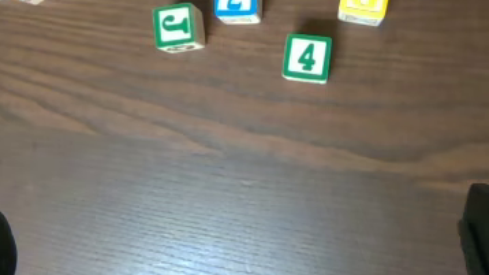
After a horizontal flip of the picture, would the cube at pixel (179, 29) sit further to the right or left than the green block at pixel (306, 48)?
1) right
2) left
1
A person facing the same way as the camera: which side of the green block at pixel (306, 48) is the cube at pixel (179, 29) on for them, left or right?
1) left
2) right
1
